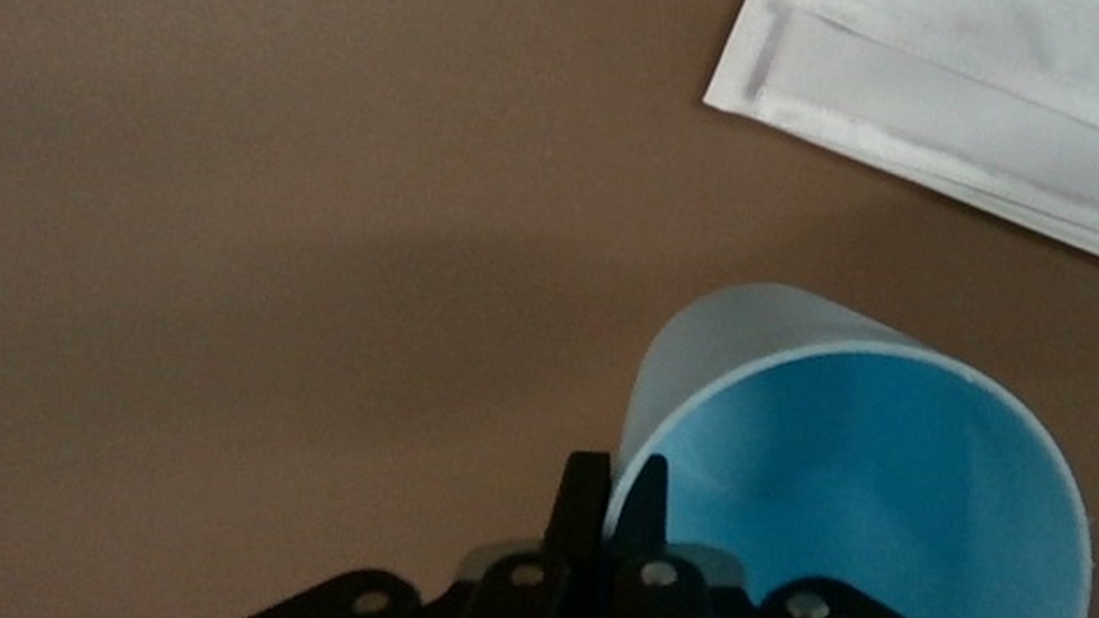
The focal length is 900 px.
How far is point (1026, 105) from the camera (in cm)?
30.8
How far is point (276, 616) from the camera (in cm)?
10.7
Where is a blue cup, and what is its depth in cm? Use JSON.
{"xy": [831, 447], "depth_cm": 20.7}
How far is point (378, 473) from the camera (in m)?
0.332
